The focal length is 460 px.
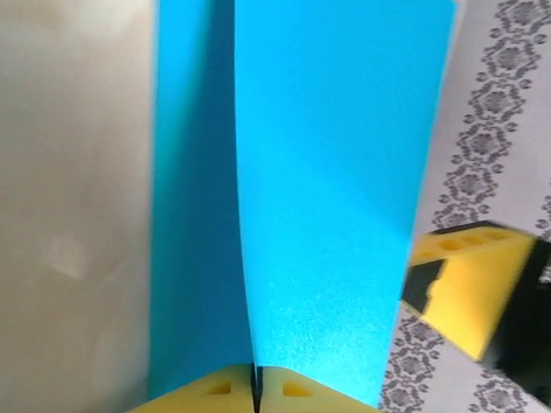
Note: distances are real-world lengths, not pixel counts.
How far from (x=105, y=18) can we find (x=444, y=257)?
5.97 inches

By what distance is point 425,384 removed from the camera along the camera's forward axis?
71.2 cm

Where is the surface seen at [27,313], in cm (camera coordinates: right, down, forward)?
(-3.1, 1.3, 5.5)

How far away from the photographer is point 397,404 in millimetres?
730

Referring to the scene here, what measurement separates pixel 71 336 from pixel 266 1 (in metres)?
0.06

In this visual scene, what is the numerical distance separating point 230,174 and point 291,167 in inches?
0.58

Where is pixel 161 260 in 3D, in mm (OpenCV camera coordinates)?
(-20, 9, 79)

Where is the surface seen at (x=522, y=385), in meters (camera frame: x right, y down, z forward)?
(0.105, 0.076, 0.196)

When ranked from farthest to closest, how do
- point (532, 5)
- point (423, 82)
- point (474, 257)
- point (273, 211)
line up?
point (532, 5) > point (474, 257) > point (423, 82) > point (273, 211)

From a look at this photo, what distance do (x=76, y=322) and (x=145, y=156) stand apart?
2.6 centimetres

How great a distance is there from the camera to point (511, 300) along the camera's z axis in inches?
7.62

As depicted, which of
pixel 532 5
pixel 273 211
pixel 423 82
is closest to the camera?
pixel 273 211

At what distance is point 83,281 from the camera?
0.06 m

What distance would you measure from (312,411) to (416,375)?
0.72 m

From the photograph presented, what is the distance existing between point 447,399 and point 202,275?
73.3cm

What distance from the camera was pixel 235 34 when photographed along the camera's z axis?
0.08 metres

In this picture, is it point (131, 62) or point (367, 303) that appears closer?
point (131, 62)

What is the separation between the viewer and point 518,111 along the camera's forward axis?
0.64 meters

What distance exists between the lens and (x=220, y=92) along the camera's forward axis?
7.7 centimetres

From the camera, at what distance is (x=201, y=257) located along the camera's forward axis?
0.09 meters

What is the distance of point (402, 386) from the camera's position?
725 mm

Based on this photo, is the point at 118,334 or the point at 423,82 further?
the point at 423,82

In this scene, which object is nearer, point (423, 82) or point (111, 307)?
point (111, 307)
